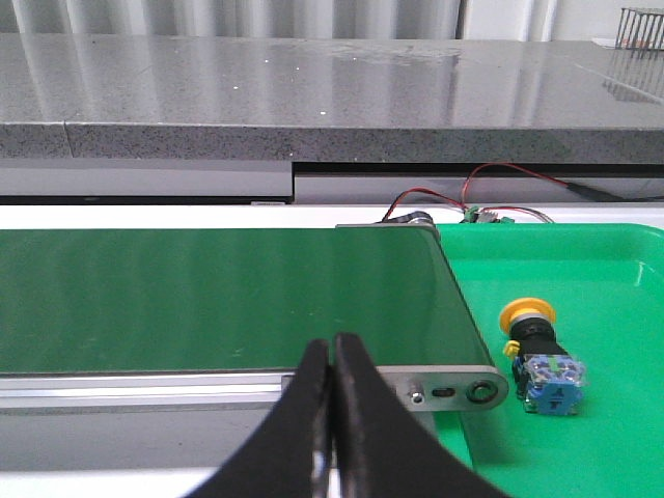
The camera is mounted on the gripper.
Prompt: Is the green tray at (598, 272) sitting left or right of the fingertips? Reply in plain English.
Response: Confirmed: right.

Prompt: How much reach is still needed along the approach axis to get level with the green tray at (598, 272), in millimeters? Reply in plain English.
Response: That'd be 326mm.

